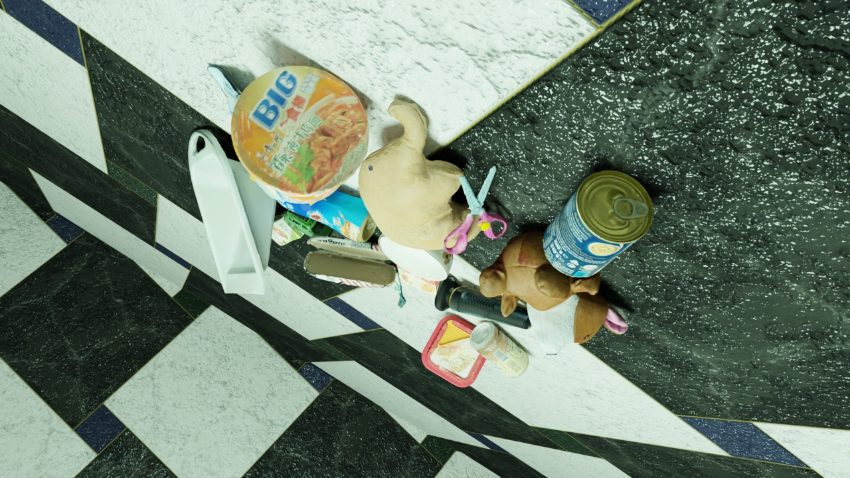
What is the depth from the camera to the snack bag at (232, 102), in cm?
85.4
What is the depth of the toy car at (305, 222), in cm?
109.0
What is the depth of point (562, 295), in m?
0.715
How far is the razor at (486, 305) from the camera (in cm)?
101.0
